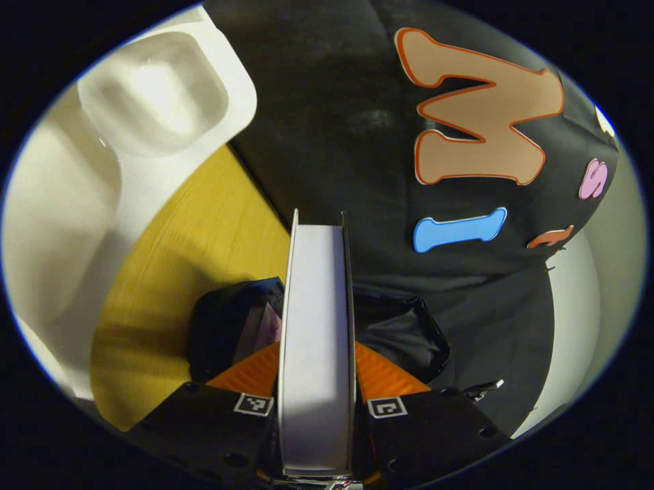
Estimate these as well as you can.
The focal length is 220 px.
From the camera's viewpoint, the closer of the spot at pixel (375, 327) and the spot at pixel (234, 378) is the spot at pixel (234, 378).
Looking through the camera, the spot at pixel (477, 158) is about 27.5 cm away.
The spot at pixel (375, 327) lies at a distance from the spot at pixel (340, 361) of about 21.2 cm.
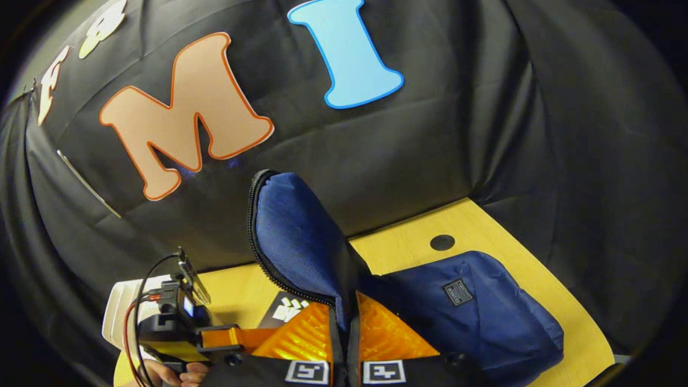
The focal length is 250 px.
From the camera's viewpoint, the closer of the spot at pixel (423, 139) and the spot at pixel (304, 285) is the spot at pixel (304, 285).
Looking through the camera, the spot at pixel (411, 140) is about 48.1 cm away.
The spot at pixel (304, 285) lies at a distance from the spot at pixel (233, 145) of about 42.9 cm.
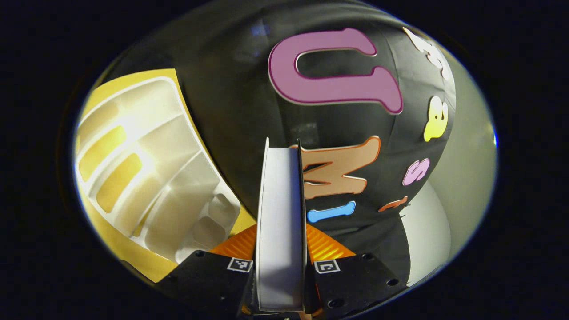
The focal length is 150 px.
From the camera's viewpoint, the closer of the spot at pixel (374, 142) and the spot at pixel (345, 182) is the spot at pixel (374, 142).
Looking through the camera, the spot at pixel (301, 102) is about 29.1 cm away.
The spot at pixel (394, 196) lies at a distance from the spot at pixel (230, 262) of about 82.7 cm.
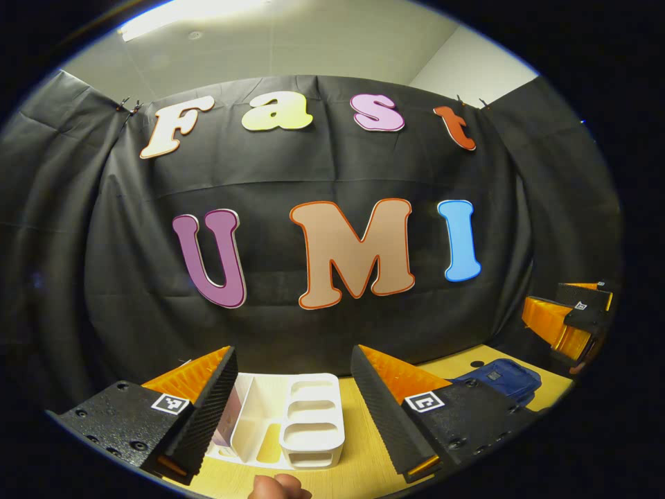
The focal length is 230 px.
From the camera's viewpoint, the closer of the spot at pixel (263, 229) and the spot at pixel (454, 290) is the spot at pixel (263, 229).
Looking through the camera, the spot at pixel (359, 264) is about 58.7 cm away.
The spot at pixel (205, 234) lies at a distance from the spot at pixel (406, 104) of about 88.5 cm.
